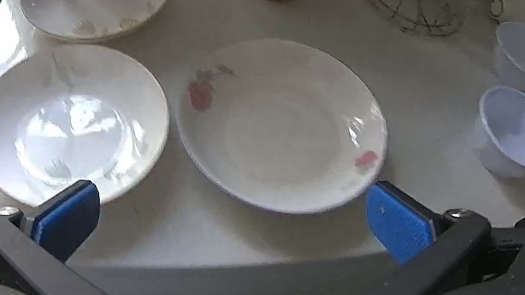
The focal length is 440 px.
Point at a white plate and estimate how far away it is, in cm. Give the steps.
Location: (275, 119)
Edges: (187, 82), (379, 171)
Apparent size = sqrt((379 - 187)**2 + (171 - 82)**2) = 212 px
Actual size ~ 19.9 cm
Depth = focal length * actual size / apparent size = 440 * 19.9 / 212 = 41.3 cm
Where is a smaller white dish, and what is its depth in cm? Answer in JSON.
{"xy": [513, 137], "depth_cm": 46.5}
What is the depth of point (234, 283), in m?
0.347
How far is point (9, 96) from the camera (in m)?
0.392
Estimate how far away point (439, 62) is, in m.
0.545
